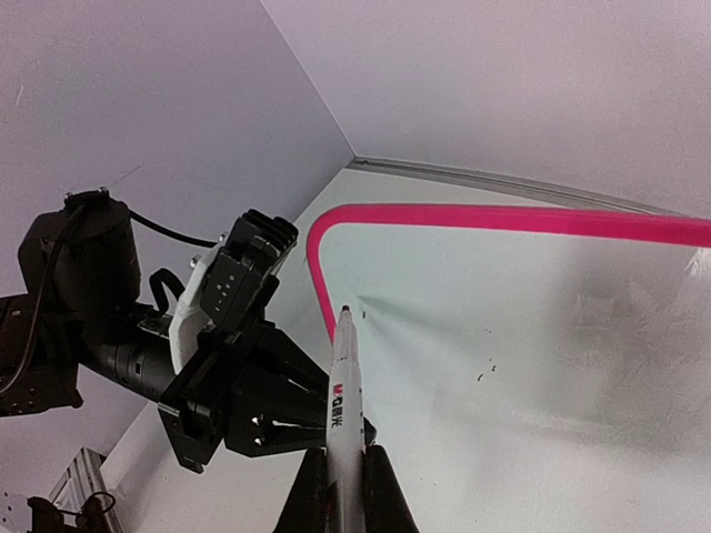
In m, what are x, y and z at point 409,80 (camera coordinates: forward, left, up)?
(0.490, -0.087, 0.262)

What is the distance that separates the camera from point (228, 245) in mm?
152

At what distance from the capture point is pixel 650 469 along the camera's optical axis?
0.102 meters

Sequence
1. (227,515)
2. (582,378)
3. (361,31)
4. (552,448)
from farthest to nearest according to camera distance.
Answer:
(361,31) → (227,515) → (552,448) → (582,378)

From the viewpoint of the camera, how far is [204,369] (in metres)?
0.182

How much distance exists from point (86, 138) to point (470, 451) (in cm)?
55.8

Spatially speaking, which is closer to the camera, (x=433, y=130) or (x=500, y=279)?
(x=500, y=279)

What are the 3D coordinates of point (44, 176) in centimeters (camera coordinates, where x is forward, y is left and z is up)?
(39.5, 40.7, 12.3)

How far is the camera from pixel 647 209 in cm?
35.5

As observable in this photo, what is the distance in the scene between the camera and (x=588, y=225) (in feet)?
0.269

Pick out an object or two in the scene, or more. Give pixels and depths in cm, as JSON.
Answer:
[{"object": "white marker", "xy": [348, 389], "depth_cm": 10.8}]

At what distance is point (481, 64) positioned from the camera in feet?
1.289

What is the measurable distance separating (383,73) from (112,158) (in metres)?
0.408

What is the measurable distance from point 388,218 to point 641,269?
0.079 meters

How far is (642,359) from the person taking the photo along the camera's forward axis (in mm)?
91

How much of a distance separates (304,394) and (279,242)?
0.273 ft

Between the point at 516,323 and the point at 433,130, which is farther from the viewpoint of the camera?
the point at 433,130

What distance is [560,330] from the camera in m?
0.105
